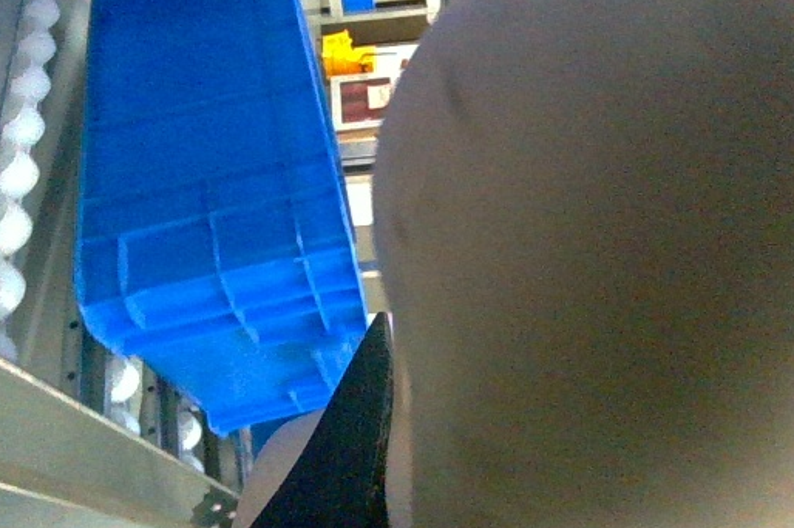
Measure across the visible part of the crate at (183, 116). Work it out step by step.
Real span ≈ 15.3 cm
Edge pixels: (83, 134), (321, 92)
Span in the image = √((321 − 83)² + (134 − 92)²) = 242 px
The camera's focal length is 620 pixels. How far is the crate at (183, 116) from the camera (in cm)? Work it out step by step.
Depth = focal length × real span / span in the image = 620 × 15.3 / 242 = 39.2 cm
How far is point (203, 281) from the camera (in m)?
0.35
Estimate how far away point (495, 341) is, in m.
0.06
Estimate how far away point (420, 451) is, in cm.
6.8
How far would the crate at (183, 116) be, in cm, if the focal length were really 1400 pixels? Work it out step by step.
Depth = focal length × real span / span in the image = 1400 × 15.3 / 242 = 88.5 cm
